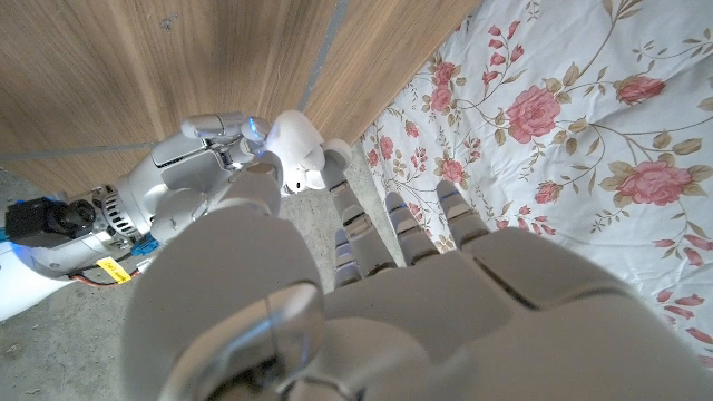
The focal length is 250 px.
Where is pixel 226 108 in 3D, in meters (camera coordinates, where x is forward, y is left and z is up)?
(0.454, 0.227, 0.164)

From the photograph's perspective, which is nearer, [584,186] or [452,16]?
[584,186]

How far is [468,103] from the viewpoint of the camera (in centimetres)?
51.8

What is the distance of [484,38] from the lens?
1.510 ft

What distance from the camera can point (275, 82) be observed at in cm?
43.9

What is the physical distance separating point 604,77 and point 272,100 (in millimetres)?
527

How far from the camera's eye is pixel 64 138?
0.38 metres

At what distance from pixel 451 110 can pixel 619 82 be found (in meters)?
0.26

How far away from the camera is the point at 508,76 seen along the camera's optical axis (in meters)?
0.44

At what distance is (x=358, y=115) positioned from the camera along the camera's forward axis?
2.144ft

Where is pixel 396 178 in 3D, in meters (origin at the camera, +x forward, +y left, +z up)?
(0.741, -0.135, 0.076)

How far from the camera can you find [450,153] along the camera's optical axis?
0.58 metres

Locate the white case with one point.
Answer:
(298,150)

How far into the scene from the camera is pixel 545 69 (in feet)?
1.31

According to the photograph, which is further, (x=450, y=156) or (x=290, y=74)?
(x=450, y=156)

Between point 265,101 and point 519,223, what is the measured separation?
1.777 ft

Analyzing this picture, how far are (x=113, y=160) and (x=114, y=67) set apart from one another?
9.07 inches

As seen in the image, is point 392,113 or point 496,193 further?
point 392,113
